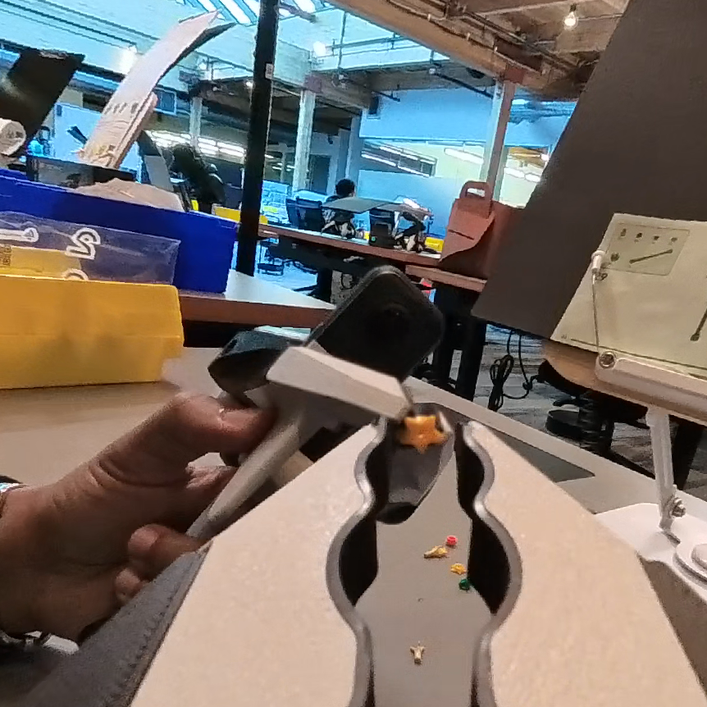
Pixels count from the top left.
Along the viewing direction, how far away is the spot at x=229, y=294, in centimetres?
About 107 centimetres.
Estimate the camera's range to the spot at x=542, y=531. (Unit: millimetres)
About 93 millimetres.
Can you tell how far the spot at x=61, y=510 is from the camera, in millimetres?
About 260 millimetres.
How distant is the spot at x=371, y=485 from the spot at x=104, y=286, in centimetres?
About 60 centimetres.
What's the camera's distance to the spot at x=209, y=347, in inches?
About 40 inches.
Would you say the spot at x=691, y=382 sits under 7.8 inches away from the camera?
No.
